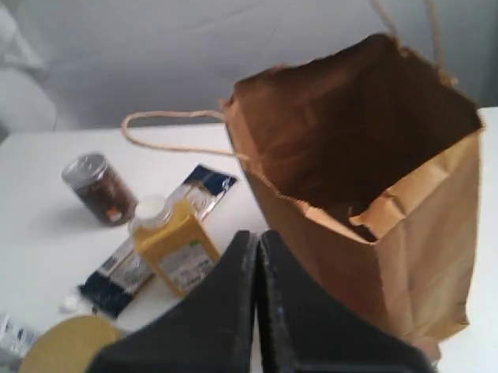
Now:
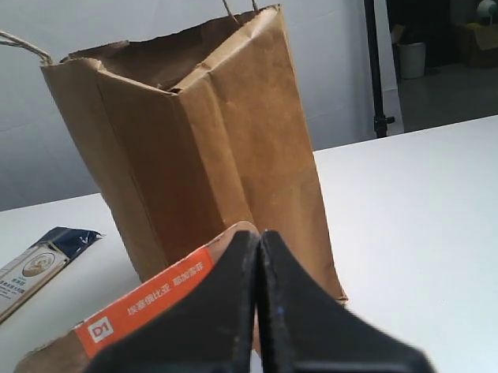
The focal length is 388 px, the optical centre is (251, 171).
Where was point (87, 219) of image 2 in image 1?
[223, 155]
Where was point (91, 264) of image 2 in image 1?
[234, 212]
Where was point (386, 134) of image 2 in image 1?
out of view
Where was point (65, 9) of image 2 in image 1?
out of view
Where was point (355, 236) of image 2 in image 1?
[486, 252]
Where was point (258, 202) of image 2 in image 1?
[416, 286]
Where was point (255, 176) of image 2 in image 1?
[419, 270]
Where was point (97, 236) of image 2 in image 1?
[236, 181]
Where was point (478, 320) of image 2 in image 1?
out of view
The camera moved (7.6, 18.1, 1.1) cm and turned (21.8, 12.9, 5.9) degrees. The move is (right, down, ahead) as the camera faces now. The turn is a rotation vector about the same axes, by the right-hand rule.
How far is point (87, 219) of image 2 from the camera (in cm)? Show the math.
In image 1: (223, 155)
Lens distortion: small
Without the rotation = (223, 155) rotated by (-21.8, -12.9, -5.9) degrees = (133, 319)
Parallax in y = 319 - 219 = 100 px
Pixels from centre = 319 - 171 = 148 px
Depth = (focal length · move down - pixels from centre · move ahead) / parallax = (388 · 18.1 - 148 · 1.1) / 100 = (7022.8 - 162.8) / 100 = 6860 / 100 = 68.6 cm
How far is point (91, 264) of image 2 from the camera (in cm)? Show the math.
In image 1: (234, 212)
Lens distortion: small
Without the rotation = (234, 212) rotated by (-21.8, -12.9, -5.9) degrees = (149, 388)
Parallax in y = 388 - 264 = 124 px
Pixels from centre = 388 - 171 = 217 px
Depth = (focal length · move down - pixels from centre · move ahead) / parallax = (388 · 18.1 - 217 · 1.1) / 124 = (7022.8 - 238.7) / 124 = 6784.1 / 124 = 54.7 cm
